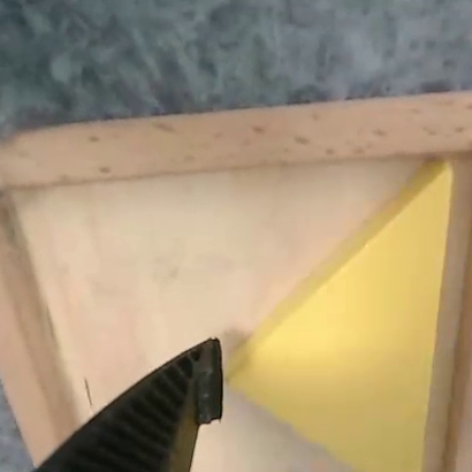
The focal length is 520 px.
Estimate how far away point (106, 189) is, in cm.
12.6
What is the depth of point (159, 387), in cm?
10.6
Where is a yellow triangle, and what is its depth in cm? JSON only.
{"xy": [371, 344], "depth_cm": 13.8}
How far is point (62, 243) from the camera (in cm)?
13.2
